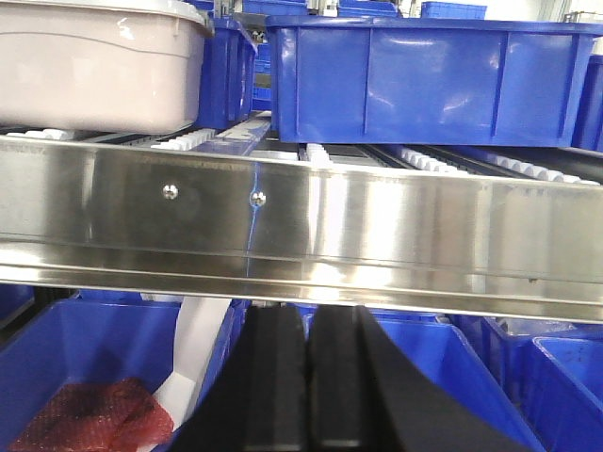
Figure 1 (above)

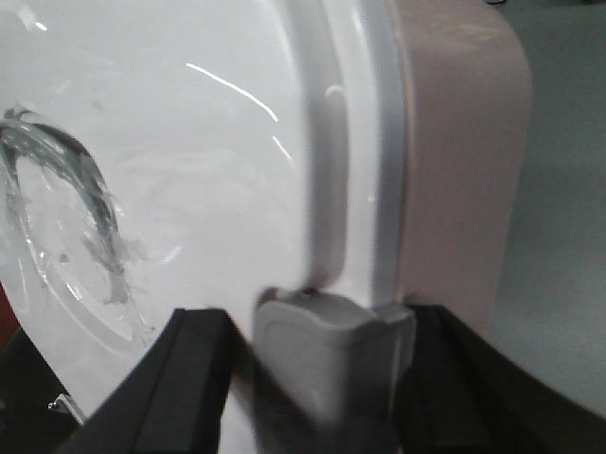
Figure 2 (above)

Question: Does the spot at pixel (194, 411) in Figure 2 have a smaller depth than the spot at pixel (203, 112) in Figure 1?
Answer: Yes

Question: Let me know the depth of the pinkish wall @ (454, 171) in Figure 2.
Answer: 95 mm

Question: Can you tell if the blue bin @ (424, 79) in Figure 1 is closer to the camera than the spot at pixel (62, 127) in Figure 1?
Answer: No

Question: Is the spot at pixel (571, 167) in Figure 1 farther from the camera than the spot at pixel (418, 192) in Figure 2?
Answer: Yes

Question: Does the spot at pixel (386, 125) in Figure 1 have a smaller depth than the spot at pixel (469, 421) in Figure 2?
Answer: No

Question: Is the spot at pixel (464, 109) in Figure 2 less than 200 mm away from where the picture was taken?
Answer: Yes

